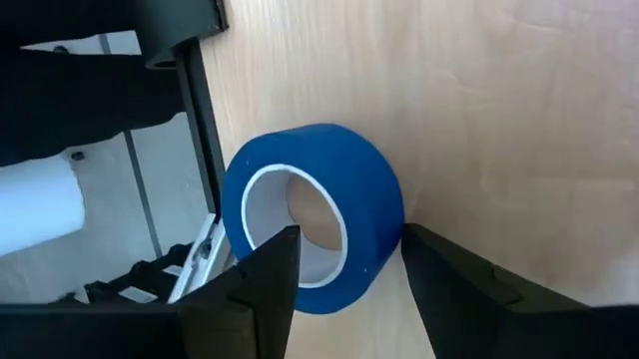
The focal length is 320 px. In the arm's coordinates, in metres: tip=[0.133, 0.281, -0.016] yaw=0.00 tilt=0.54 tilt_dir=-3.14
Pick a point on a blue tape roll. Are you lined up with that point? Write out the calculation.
Blue tape roll: at (315, 215)
Where the gripper would land: (351, 237)
Offset right in the image ≈ -0.019 m
Offset up in the image ≈ 0.000 m
Image right, in the arm's axes = (cos(yaw), sin(yaw)) = (cos(0.00), sin(0.00)) = (1.000, 0.000)
Image up, in the arm's axes = (-sin(yaw), cos(yaw)) = (0.000, 1.000)
Move = offset right * image right + offset up * image up = -0.019 * (1.000, 0.000) + 0.000 * (0.000, 1.000) = (-0.019, 0.000) m
New position = tip + move = (0.133, 0.281) + (-0.019, 0.000) = (0.114, 0.281) m
Distance to move = sqrt((-0.019)^2 + 0.000^2) = 0.019 m
Lined up (within 0.02 m)? 0.019 < 0.02, so yes
